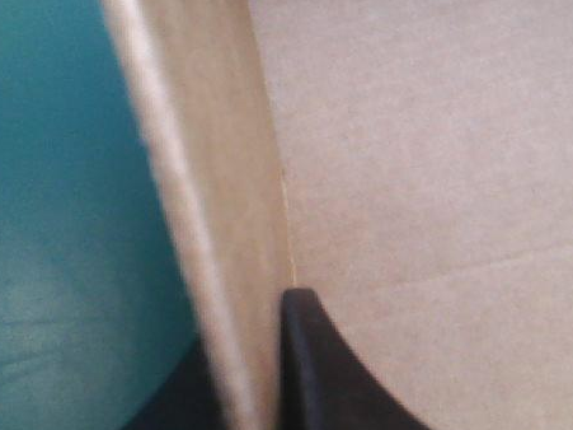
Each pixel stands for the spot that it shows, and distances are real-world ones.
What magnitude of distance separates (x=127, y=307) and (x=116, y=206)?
0.029 metres

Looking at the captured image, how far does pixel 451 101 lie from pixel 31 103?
11.4 cm

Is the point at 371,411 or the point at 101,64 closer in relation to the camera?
the point at 371,411

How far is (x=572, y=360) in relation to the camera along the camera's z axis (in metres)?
0.174

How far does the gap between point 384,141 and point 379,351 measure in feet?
0.184

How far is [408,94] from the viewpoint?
16.6 centimetres

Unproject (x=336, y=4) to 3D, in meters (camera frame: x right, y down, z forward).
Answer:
(0.013, -0.055, 0.162)

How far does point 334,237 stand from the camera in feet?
0.556

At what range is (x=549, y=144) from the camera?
0.168 metres

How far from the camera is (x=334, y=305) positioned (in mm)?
170

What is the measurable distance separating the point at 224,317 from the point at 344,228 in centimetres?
8.2

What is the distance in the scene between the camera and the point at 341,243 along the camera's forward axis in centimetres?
17.0

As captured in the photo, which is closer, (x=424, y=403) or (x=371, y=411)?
(x=371, y=411)

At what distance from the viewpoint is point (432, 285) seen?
17.2cm

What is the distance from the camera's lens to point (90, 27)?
0.165 meters

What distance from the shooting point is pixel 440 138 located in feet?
0.550

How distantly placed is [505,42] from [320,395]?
118 mm

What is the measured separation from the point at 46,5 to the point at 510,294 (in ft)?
0.481

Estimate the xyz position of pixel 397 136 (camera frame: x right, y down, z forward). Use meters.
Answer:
(0.029, -0.021, 0.167)

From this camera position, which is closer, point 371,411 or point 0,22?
point 371,411

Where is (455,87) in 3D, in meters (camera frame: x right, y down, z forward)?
(0.044, -0.034, 0.166)
